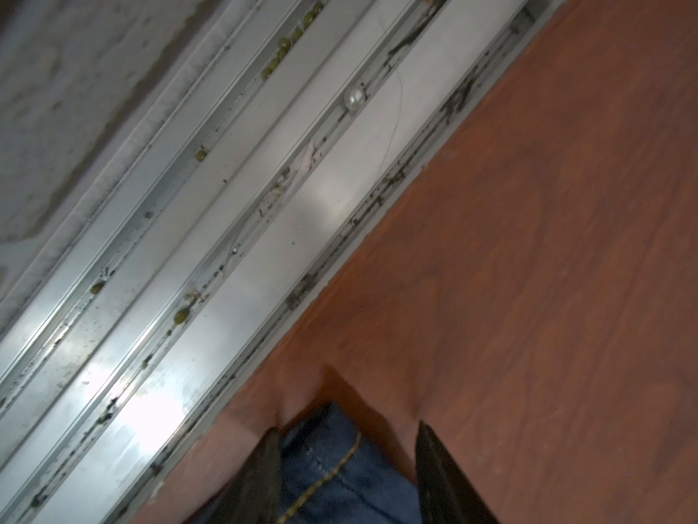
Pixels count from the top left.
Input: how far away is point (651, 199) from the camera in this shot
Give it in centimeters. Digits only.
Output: 10.6
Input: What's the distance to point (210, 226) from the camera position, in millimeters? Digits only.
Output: 108
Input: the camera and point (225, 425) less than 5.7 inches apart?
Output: yep
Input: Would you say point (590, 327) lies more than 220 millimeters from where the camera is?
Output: nope
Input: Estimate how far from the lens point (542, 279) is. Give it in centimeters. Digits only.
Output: 10.4
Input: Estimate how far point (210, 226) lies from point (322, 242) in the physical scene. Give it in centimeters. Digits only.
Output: 4.2
